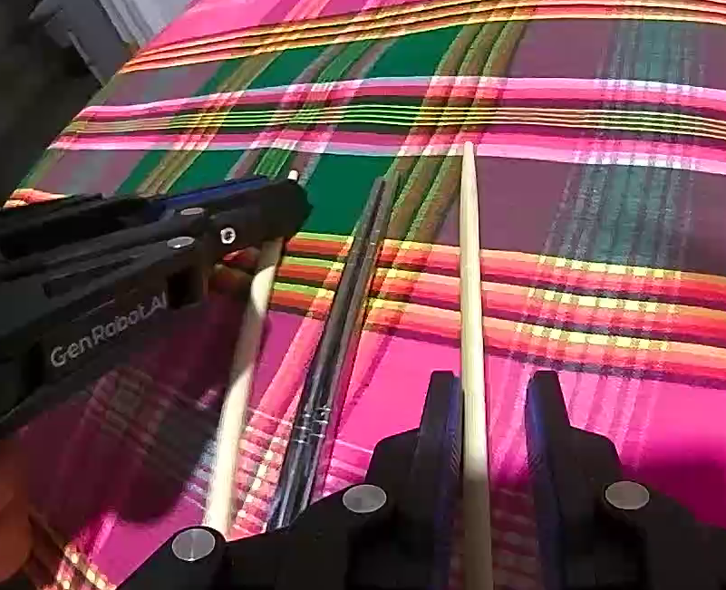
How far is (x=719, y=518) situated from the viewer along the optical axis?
0.296 feet

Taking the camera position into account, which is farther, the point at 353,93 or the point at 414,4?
the point at 414,4

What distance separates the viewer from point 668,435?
0.105 metres

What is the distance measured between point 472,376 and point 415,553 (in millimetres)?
63

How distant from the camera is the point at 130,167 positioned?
0.913 ft

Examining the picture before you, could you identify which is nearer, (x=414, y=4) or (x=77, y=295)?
(x=77, y=295)

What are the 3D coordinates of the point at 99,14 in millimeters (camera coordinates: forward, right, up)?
(1500, -903, 853)

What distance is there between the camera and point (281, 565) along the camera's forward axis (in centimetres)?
7.5

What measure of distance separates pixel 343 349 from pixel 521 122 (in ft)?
0.311

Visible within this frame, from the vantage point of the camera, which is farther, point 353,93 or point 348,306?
point 353,93

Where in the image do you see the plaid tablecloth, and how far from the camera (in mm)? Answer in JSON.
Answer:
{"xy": [674, 78], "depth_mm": 157}

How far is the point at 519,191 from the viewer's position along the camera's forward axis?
15.9cm

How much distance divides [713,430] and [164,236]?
13.8cm

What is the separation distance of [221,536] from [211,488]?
0.078 m

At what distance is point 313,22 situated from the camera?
0.290m

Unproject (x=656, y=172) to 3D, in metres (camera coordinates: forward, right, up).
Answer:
(0.142, 0.084, 0.035)

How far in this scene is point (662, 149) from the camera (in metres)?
0.145

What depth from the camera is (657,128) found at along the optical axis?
0.150 metres
